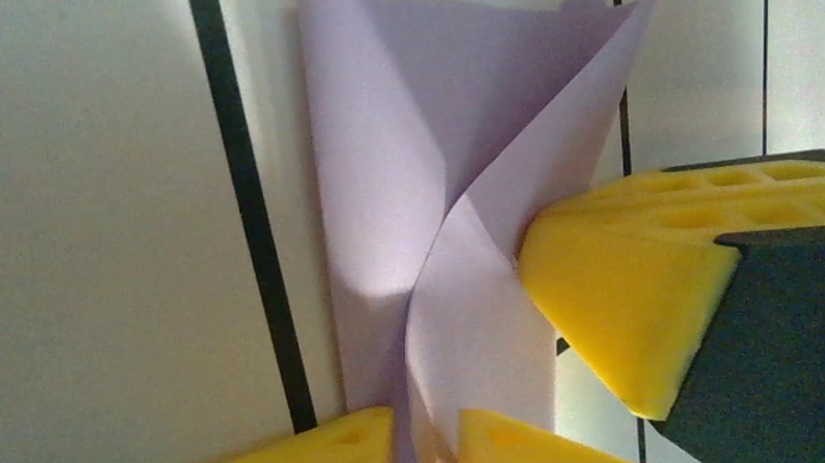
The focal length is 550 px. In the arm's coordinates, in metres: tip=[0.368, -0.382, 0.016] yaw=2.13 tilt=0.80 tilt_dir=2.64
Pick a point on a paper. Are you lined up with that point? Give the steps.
Paper: at (462, 116)
Going straight down, the gripper lands at: (398, 421)
Gap right in the image ≈ 0.015 m
Gap up in the image ≈ 0.056 m
Image right, in the arm's axes = (cos(yaw), sin(yaw)) = (cos(2.13), sin(2.13)) = (-0.531, 0.848)
Image up, in the arm's axes = (-sin(yaw), cos(yaw)) = (-0.848, -0.531)
Move = gap right * image right + gap up * image up = 0.015 * (-0.531, 0.848) + 0.056 * (-0.848, -0.531) = (-0.055, -0.017) m
Target = tip + move = (0.368, -0.382) + (-0.055, -0.017) = (0.313, -0.399) m
Distance to move = sqrt((-0.055)^2 + (-0.017)^2) = 0.058 m
Lined up (within 0.02 m)? 0.058 >= 0.02, so no
